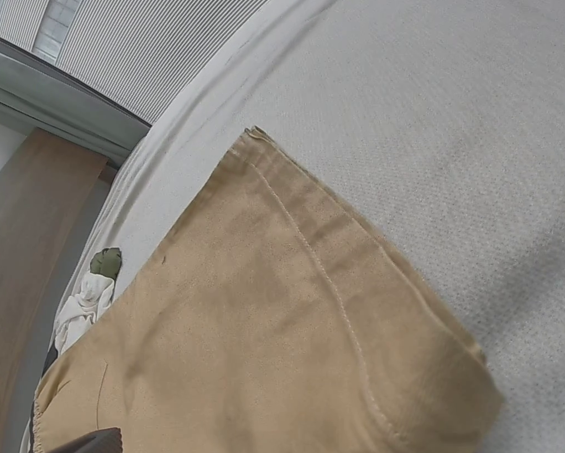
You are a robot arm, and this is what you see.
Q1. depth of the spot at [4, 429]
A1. 47.3 cm

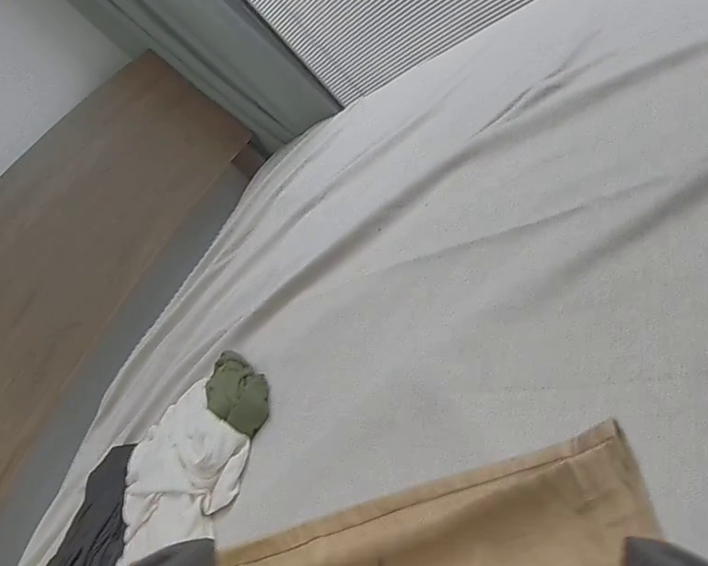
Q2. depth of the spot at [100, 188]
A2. 105.1 cm

